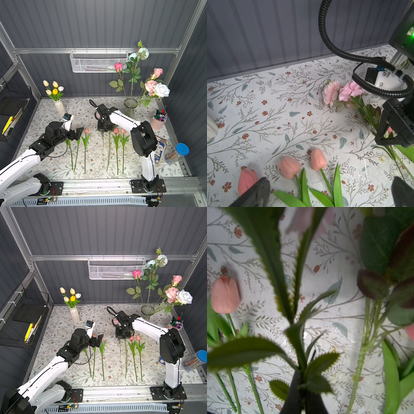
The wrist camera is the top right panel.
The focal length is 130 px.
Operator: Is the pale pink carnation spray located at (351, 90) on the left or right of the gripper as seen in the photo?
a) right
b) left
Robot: a
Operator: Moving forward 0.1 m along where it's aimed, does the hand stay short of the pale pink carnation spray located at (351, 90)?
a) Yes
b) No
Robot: a
